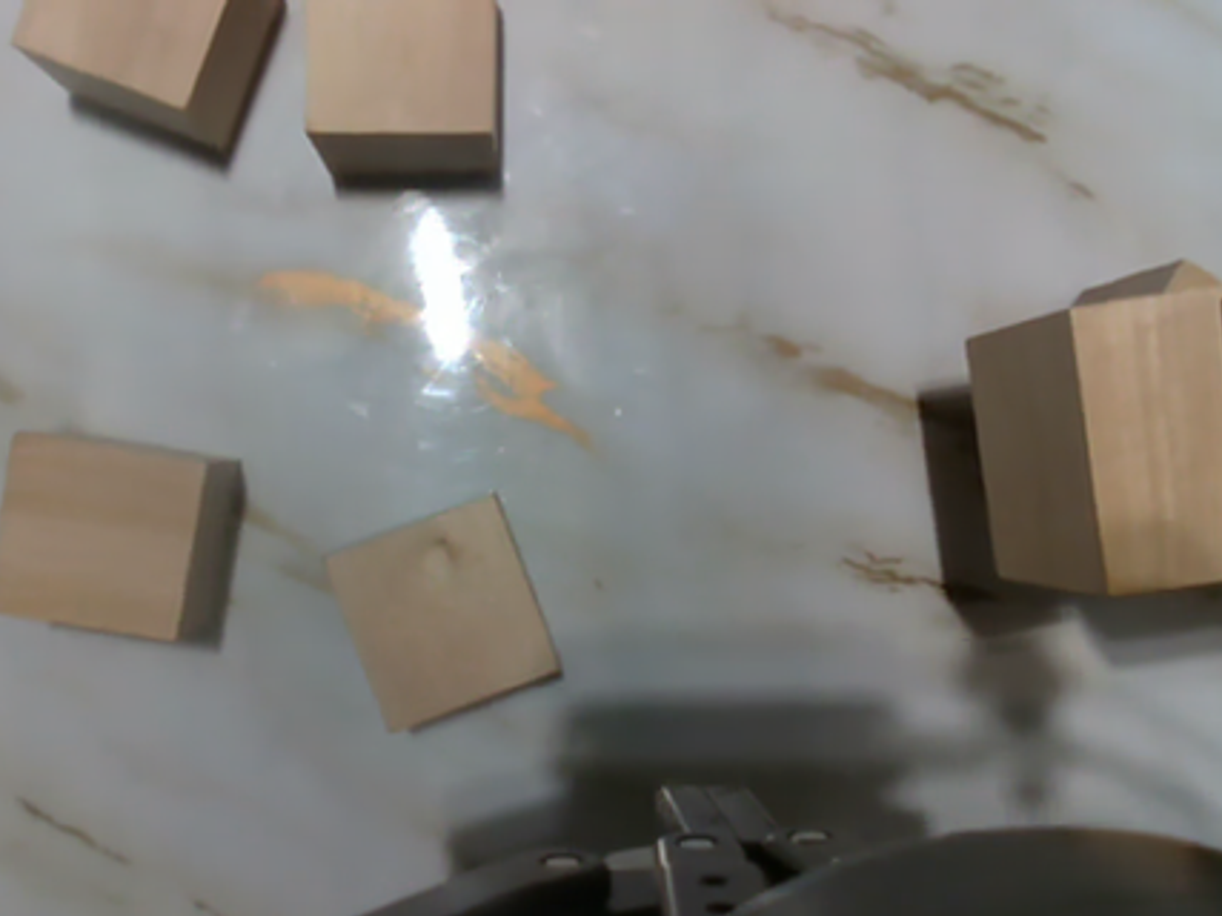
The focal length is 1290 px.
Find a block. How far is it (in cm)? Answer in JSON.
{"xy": [430, 585], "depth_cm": 33.7}
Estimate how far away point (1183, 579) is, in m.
0.266
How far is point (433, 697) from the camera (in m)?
0.337
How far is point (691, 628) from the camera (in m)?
0.385
